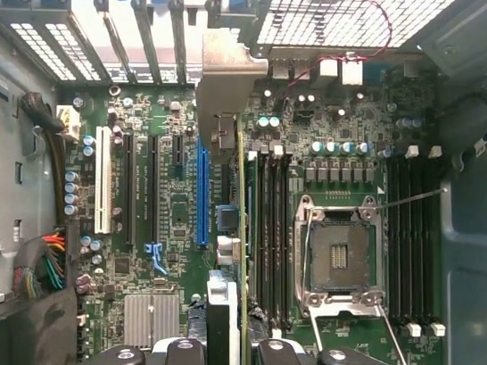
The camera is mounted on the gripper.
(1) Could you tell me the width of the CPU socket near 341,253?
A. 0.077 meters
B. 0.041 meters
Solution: A.
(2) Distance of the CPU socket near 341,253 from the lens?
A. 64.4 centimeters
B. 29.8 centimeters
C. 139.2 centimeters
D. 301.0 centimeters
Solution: B.
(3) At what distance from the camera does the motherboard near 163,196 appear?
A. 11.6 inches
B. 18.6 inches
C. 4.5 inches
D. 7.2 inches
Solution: A.
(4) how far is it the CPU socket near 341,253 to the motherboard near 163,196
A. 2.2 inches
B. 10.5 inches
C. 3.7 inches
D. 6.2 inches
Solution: D.
